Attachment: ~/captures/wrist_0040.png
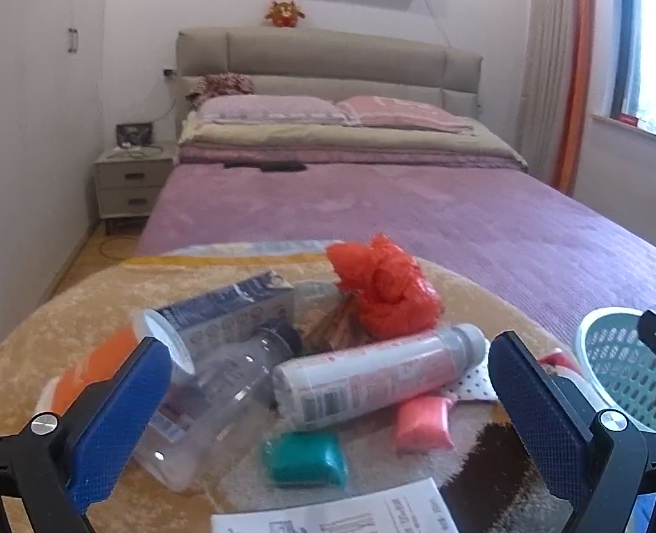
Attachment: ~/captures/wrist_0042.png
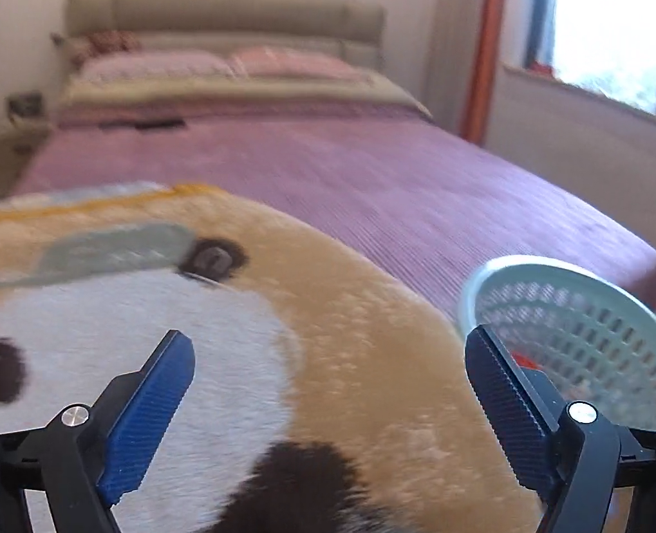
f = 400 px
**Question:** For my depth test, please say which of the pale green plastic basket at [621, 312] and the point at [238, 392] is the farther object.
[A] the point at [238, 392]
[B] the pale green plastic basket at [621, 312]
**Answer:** [B] the pale green plastic basket at [621, 312]

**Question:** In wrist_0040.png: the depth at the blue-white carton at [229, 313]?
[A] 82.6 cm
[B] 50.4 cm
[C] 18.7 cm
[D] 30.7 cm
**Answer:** [D] 30.7 cm

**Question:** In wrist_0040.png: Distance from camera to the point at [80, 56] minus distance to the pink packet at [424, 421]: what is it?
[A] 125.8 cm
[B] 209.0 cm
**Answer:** [A] 125.8 cm

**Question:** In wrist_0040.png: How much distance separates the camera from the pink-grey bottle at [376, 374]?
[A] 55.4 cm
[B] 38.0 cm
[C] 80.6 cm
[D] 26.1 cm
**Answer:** [D] 26.1 cm

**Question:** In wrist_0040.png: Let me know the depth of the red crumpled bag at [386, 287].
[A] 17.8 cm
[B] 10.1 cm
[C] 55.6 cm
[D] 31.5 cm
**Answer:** [D] 31.5 cm

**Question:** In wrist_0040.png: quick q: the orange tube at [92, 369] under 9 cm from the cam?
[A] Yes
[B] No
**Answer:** [B] No

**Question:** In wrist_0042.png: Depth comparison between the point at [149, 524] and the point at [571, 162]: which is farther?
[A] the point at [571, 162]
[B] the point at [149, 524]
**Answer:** [A] the point at [571, 162]

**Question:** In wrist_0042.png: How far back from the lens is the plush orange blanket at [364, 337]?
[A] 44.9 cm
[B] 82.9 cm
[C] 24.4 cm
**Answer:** [C] 24.4 cm

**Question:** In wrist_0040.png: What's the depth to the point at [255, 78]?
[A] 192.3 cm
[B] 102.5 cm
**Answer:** [A] 192.3 cm

